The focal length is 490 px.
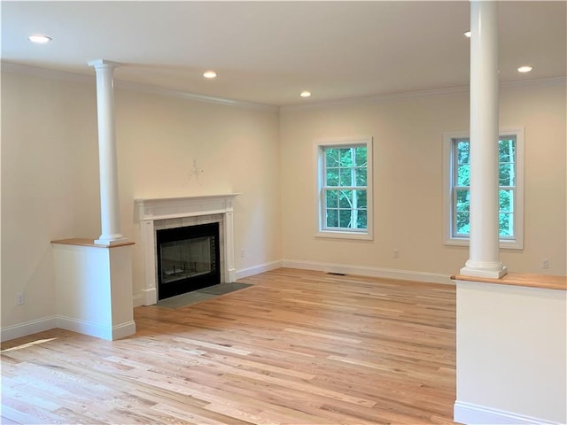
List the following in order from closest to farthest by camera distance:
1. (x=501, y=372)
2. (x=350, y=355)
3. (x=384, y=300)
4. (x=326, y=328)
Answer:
(x=501, y=372)
(x=350, y=355)
(x=326, y=328)
(x=384, y=300)

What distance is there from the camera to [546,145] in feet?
19.1

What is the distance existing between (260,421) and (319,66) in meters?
3.34

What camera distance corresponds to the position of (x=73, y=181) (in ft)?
16.4

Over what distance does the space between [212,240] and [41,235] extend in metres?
2.43

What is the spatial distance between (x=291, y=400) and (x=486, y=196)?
1.76 metres

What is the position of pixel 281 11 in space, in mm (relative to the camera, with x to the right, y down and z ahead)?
(-14, -1307, 3211)

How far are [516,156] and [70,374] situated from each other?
17.6 feet

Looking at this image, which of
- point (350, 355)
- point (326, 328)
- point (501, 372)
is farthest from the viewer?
point (326, 328)

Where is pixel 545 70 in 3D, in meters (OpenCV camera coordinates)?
(2.79, -1.52, 5.25)

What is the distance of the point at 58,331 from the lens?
4805 millimetres

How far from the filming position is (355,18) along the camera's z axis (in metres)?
3.37

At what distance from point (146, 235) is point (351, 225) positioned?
314 cm

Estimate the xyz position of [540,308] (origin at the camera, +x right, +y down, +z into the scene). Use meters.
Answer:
(1.36, 0.51, 2.60)

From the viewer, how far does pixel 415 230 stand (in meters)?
6.76

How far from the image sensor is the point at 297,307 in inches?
217

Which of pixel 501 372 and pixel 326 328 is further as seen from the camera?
pixel 326 328

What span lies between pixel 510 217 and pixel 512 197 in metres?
0.25

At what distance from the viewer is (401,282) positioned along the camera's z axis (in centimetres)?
670

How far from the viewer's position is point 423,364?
3.77 meters

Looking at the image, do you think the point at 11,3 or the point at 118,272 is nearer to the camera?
the point at 11,3

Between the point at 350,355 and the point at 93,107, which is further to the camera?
the point at 93,107

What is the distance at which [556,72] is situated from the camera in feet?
17.6
